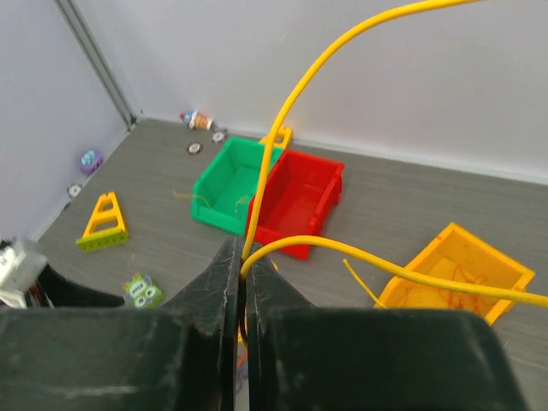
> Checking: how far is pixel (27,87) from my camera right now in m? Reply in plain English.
I'd estimate 0.740 m.
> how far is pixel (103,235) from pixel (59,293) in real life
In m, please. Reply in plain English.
It comes to 0.308 m.
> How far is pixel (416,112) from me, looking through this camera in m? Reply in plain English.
Estimated at 0.683 m.
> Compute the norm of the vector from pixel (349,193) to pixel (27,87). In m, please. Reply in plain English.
About 0.698 m, straight-line.
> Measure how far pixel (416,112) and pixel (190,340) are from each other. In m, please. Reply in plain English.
Around 0.719 m.
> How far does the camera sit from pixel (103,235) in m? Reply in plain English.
0.711 m from the camera.
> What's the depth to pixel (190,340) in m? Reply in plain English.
Roughly 0.040 m from the viewpoint.
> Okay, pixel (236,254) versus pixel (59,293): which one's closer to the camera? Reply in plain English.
I'd say pixel (236,254).
